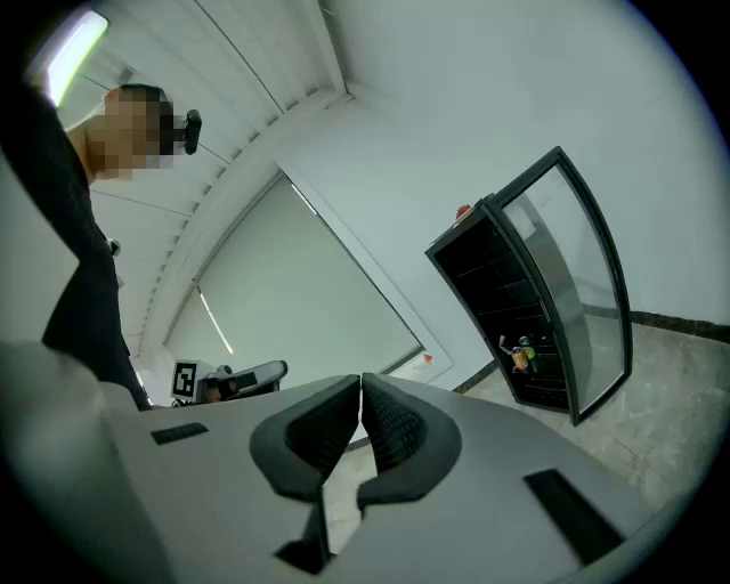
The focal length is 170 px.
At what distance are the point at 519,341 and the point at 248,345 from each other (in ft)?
7.121

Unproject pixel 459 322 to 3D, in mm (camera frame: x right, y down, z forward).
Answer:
(651, 218, 1095)

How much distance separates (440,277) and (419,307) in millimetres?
247

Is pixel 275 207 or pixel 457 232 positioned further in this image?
pixel 275 207

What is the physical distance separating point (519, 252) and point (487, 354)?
102.2cm

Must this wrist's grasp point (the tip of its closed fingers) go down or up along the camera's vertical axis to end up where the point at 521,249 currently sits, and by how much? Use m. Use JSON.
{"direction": "up", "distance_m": 0.163}

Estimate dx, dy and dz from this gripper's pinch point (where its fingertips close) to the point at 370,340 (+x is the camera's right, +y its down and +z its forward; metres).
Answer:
(0.050, 0.343, 1.230)

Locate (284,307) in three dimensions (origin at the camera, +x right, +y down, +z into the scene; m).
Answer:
(-0.702, 0.147, 1.428)

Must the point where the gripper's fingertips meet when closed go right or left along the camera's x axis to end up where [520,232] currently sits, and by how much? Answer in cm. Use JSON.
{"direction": "right", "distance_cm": 42.9}

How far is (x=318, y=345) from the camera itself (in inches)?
54.99

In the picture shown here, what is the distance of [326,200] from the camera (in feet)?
3.946

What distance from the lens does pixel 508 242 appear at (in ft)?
1.269

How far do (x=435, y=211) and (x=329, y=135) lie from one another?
1128 millimetres

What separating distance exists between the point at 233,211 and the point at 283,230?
69.4 centimetres

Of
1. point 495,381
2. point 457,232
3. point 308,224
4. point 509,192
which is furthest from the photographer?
point 308,224

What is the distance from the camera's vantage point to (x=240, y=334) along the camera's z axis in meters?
1.534

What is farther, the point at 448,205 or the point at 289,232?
the point at 289,232

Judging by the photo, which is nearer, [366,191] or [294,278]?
[366,191]

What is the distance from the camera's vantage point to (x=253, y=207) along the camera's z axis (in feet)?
4.809

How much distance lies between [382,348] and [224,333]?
5.654 feet

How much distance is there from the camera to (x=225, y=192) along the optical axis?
49.21 inches

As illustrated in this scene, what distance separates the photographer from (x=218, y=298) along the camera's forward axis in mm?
1572

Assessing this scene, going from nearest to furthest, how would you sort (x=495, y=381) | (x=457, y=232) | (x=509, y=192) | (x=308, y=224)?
(x=509, y=192) → (x=457, y=232) → (x=495, y=381) → (x=308, y=224)

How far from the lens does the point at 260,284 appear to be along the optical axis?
146.2cm

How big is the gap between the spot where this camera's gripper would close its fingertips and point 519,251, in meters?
0.523

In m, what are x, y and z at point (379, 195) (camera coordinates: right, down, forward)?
(0.103, -0.676, 1.132)

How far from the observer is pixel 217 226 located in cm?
142.3
